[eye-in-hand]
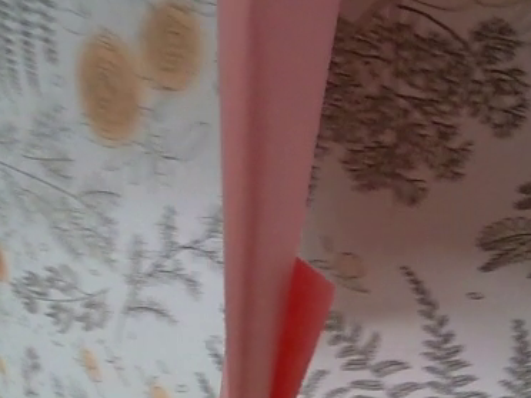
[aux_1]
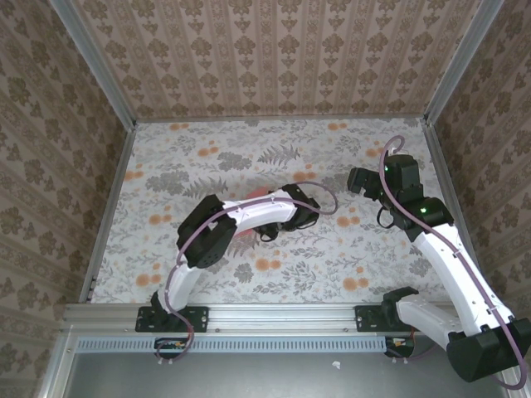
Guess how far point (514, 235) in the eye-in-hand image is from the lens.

0.121 metres

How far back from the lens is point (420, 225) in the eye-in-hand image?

0.135 metres

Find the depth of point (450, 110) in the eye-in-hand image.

0.125 metres

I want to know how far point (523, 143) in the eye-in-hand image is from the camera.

0.116 metres

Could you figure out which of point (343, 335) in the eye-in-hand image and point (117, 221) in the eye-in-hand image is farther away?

point (117, 221) in the eye-in-hand image

